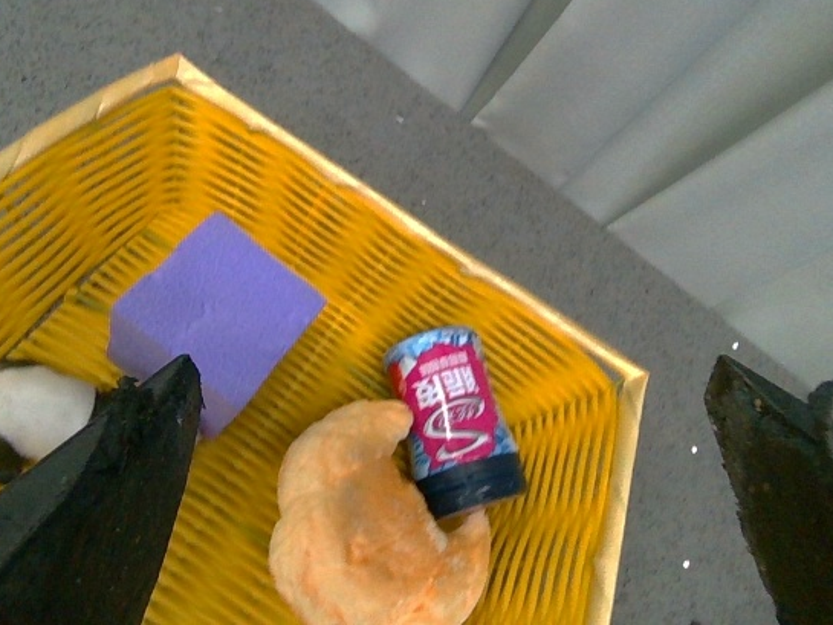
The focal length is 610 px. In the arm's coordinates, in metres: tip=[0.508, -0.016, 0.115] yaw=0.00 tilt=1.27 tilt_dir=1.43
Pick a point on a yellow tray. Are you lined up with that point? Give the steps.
Yellow tray: pixel (575, 350)
Going straight down, the gripper lands at: (206, 608)
Error right in the image ~ 0.142 m
Error up in the image ~ 0.113 m
Image right, in the arm's axes = (cos(yaw), sin(yaw)) = (cos(0.00), sin(0.00)) = (1.000, 0.000)
Image up, in the arm's axes = (-sin(yaw), cos(yaw)) = (0.000, 1.000)
Move = error right * image right + error up * image up = 0.142 * (1.000, 0.000) + 0.113 * (0.000, 1.000) = (0.142, 0.113) m
Target = tip + move = (0.508, -0.016) + (0.142, 0.113) = (0.650, 0.097) m
Length of the move = sqrt(0.142**2 + 0.113**2) = 0.181 m
Lined up (within 0.02 m)? 0.181 >= 0.02, so no
